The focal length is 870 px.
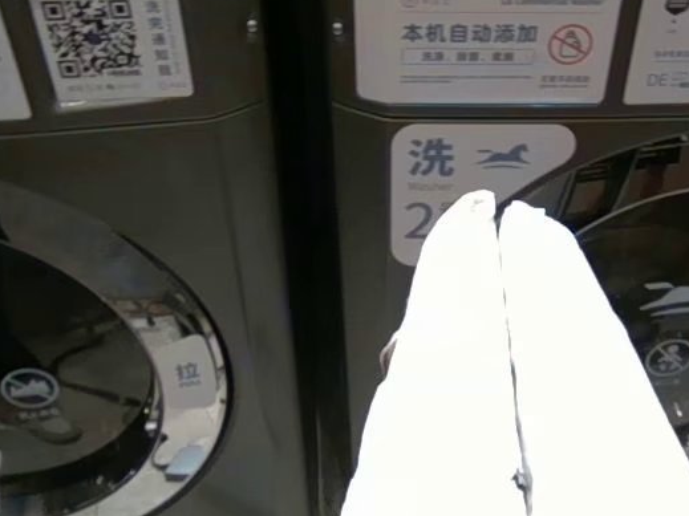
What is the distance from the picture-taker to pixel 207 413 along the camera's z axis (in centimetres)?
94.8

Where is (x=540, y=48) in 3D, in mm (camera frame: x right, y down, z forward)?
(151, -160, 657)

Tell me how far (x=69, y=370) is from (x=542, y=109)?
0.538 meters

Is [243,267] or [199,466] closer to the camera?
[243,267]

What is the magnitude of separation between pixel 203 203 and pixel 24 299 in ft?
0.675

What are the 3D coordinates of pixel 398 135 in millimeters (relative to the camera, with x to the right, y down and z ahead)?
(46, -100, 714)

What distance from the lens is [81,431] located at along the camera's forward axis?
37.91 inches

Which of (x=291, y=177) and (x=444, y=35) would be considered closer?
(x=444, y=35)

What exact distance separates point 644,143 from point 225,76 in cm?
34.9

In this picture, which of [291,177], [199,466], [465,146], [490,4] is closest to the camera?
[490,4]

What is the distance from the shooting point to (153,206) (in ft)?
2.504

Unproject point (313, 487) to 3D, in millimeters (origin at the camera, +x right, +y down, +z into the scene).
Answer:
(-37, 294, 1110)

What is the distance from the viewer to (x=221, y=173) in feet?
2.457

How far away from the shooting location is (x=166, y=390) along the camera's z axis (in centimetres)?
92.0

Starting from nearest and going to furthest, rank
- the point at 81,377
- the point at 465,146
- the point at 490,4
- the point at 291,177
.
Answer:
the point at 490,4 < the point at 465,146 < the point at 291,177 < the point at 81,377

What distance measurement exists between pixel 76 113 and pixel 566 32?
38.1cm

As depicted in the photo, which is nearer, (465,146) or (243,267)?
(465,146)

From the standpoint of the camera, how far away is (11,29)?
0.643 meters

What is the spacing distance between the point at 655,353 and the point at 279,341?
401 millimetres

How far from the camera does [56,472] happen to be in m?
1.009

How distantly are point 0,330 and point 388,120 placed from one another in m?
0.437

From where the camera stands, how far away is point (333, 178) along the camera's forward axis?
2.544 feet

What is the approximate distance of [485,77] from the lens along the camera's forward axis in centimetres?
67.4
